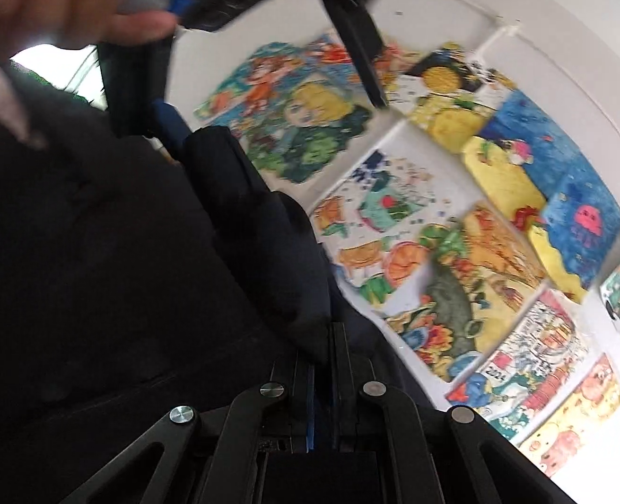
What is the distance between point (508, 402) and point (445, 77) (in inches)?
35.36

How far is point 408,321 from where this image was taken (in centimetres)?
65.9

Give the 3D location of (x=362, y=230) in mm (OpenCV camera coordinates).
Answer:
(124, -51, 689)

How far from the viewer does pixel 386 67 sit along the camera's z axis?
674 mm

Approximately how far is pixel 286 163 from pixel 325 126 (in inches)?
5.69

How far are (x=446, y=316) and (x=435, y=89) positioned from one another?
1.920 feet

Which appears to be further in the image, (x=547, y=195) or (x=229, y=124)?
(x=229, y=124)

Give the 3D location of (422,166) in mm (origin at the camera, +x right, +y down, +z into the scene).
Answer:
(274, -210, 654)

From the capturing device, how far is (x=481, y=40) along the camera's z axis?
0.60 m

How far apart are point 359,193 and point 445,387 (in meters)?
0.54

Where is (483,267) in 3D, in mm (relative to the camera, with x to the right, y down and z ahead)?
(414, 37, 612)

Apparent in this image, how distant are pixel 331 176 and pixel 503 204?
0.44m

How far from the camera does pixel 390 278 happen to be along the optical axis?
670mm

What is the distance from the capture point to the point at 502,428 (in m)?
0.57

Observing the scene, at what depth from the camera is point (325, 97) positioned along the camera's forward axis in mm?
721

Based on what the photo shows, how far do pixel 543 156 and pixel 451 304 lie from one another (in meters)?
0.48

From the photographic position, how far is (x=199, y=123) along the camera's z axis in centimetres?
82.9

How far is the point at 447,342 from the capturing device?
631 mm

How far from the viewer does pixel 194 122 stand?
2.742ft
